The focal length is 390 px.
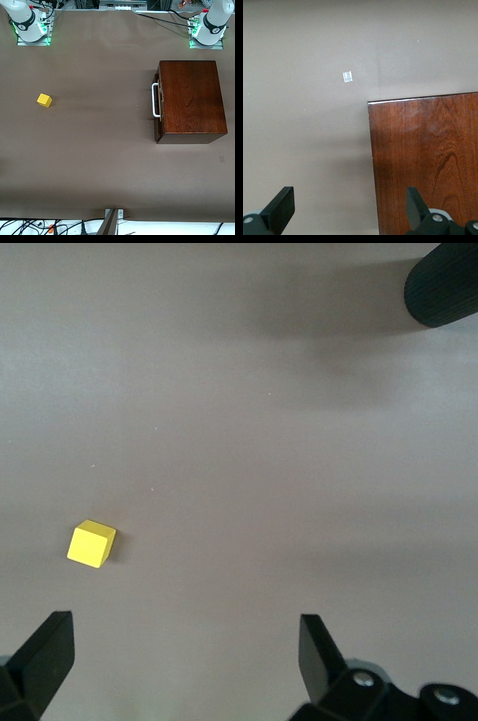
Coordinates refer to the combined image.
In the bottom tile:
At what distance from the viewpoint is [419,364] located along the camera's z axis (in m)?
0.570

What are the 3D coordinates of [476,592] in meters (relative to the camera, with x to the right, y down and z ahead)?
(0.379, 0.176, 0.634)

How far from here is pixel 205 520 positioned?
594 millimetres

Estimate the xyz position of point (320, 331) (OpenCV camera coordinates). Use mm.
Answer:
(116, -215, 555)

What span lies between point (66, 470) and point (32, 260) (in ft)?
0.981

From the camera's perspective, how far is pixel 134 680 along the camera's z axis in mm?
636

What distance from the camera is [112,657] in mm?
627

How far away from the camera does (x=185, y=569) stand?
0.606 metres

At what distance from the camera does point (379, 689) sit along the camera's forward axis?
10.3 centimetres

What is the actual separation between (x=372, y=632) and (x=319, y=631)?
1.892 feet

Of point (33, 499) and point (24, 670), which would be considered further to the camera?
point (33, 499)

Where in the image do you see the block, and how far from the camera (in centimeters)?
(91, 543), 54.0 centimeters

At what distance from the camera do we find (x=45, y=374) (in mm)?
545

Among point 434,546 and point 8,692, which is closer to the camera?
point 8,692

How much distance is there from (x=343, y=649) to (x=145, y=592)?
0.337 metres

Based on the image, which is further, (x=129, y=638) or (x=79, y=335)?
(x=129, y=638)

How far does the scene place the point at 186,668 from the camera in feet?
2.086

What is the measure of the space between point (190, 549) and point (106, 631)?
198mm
